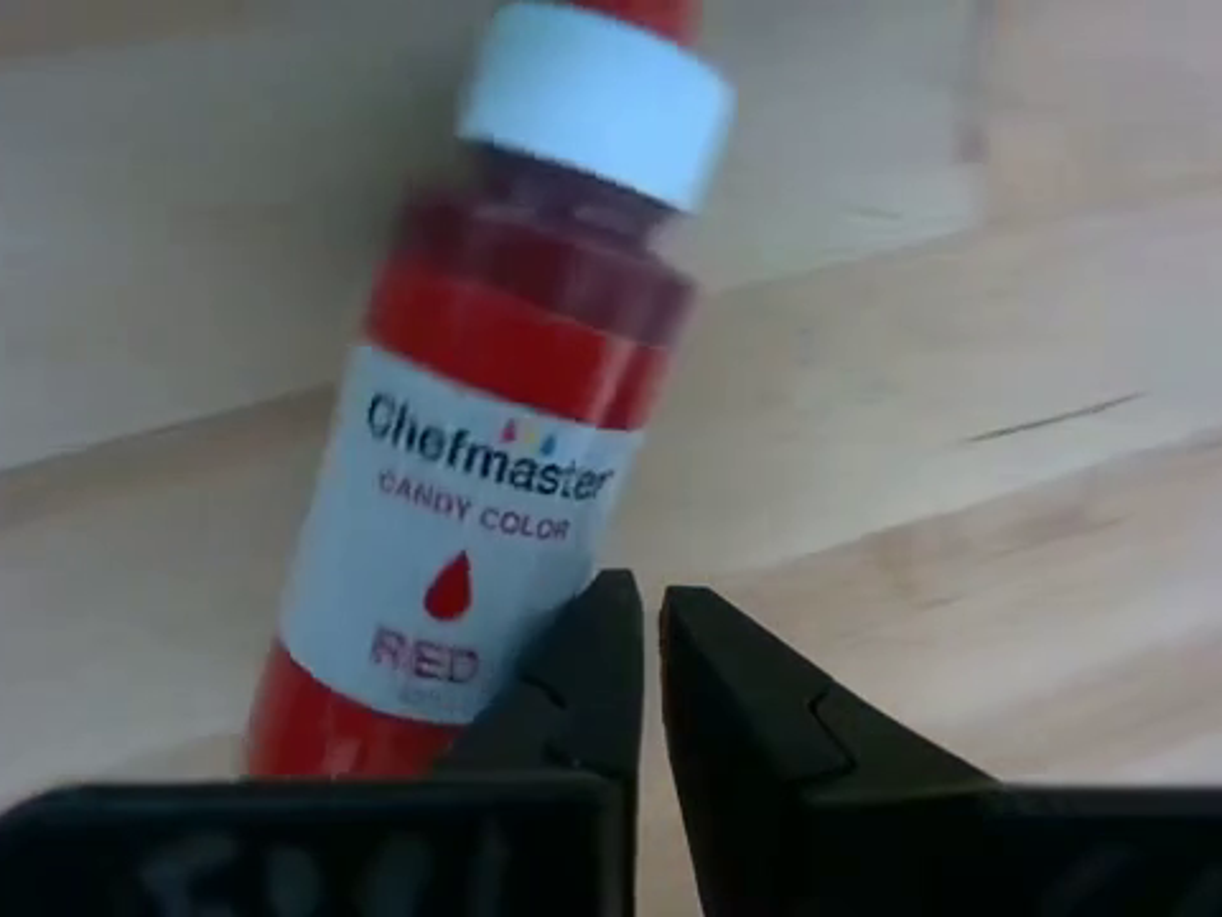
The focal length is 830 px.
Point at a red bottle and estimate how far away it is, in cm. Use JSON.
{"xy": [528, 304], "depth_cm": 8.4}
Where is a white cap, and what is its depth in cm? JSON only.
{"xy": [594, 98], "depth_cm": 8.4}
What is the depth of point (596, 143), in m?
0.08
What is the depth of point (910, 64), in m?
0.12
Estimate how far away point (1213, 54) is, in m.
0.13
